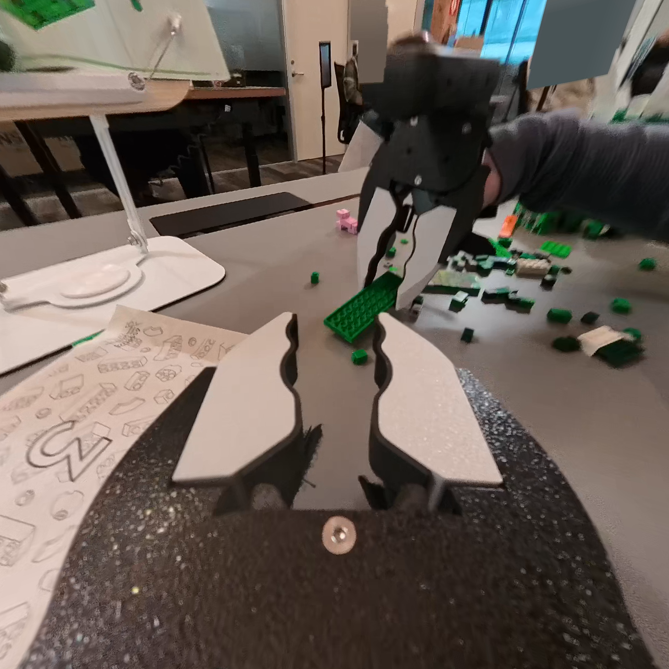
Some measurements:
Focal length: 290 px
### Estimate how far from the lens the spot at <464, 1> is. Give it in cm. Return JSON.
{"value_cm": 445.3}

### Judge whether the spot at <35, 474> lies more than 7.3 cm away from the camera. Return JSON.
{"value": true}

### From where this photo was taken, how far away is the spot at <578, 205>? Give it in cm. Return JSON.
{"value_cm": 25.4}

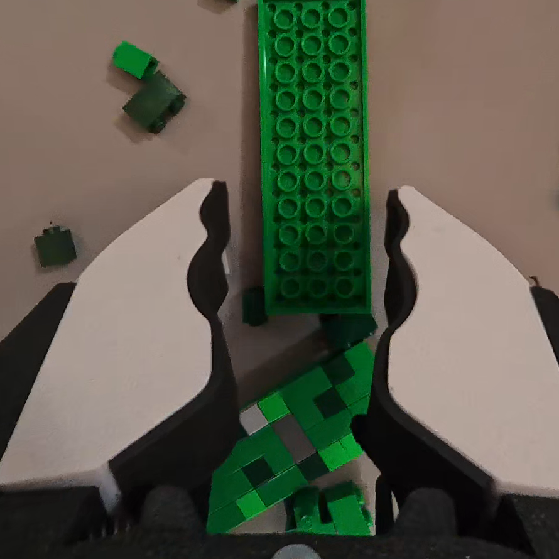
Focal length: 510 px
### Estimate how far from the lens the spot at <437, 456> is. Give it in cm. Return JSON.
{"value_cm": 6.7}

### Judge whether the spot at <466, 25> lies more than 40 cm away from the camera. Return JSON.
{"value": false}

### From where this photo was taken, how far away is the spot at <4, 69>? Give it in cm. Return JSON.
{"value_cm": 15.8}

